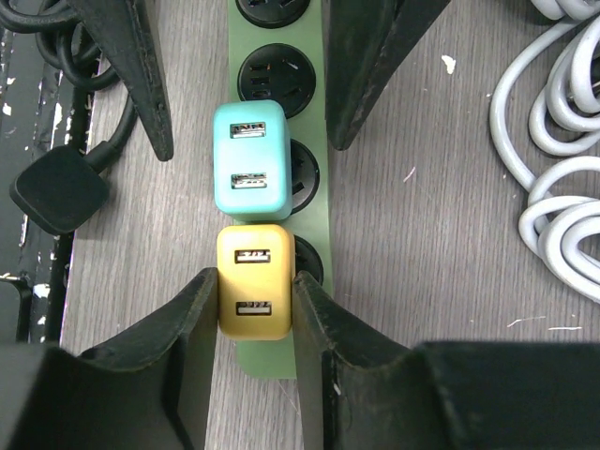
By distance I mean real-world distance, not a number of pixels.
How much distance lies between pixel (50, 157) and pixel (322, 218), point to point? Reply in plain English.
Close to 13.0 cm.
Give me the depth of pixel (533, 209). Reply in plain English.
20.7 cm from the camera.
What's the z-distance of pixel (283, 278) from the camera? Reply in plain English.
The depth is 13.9 cm.
At what distance from the camera does pixel (50, 157) appear? Reply in plain English.
Pixel (50, 157) sits about 17.9 cm away.
From the camera, how far is pixel (281, 202)? Reply in plain English.
I'd estimate 14.0 cm.
How far is pixel (593, 260) from me, looking through this camera? Reply in plain English.
Maybe 21.5 cm.
distance from camera to pixel (322, 218)? Reply in plain English.
Around 18.9 cm.
Tell me the distance between the camera and pixel (92, 106). Reply in plain English.
About 21.6 cm from the camera.
